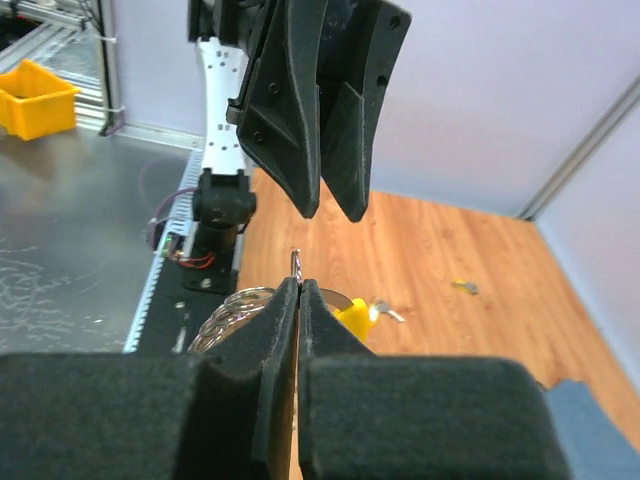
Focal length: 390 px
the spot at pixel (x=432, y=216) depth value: 0.884 metres.
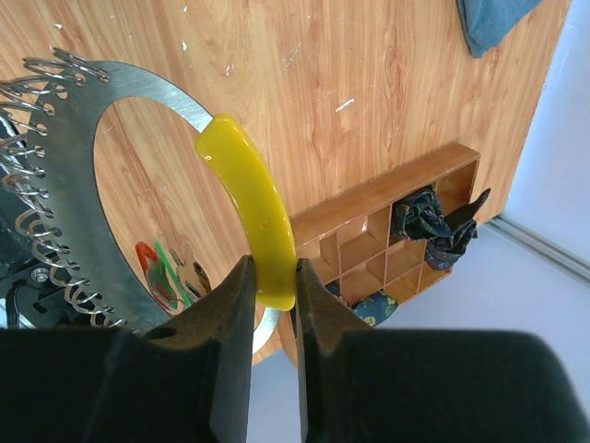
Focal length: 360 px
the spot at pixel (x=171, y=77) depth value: 0.296 metres.
